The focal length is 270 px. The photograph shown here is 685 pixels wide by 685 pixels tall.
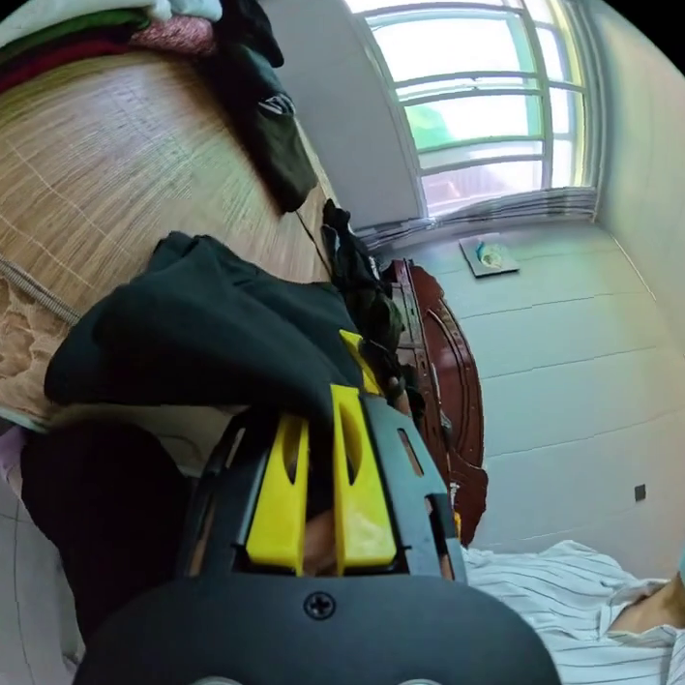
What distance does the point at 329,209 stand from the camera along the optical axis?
1.208m

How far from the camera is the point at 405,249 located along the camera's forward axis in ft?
8.727

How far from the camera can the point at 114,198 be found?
0.222m

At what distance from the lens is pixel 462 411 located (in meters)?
1.601

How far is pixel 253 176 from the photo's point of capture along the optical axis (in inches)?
22.89

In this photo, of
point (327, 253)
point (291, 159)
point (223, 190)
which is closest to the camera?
point (223, 190)

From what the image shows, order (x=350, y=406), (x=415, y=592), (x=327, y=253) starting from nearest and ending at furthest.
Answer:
(x=415, y=592)
(x=350, y=406)
(x=327, y=253)

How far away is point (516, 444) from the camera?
1.435 meters

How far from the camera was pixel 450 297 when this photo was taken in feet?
7.247

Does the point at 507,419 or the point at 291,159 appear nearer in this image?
the point at 291,159

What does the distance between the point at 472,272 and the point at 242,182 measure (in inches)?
87.78

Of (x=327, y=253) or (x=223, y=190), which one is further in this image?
(x=327, y=253)

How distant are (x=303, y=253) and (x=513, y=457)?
1.616 meters

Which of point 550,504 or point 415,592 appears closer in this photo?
point 415,592

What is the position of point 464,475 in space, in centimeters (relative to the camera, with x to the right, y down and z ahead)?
(71.5, 72.1, 134.2)

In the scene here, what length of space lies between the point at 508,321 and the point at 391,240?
4.189ft

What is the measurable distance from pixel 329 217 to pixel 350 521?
125.0cm

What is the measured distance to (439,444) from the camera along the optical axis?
1402 millimetres

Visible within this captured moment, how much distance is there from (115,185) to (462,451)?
177.4 cm

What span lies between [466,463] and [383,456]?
1614mm

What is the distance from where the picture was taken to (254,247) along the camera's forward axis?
1.711ft

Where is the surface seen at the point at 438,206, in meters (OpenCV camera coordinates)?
(0.931, -1.335, 2.446)

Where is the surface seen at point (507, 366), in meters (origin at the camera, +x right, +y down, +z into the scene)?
(1.158, 0.122, 1.730)
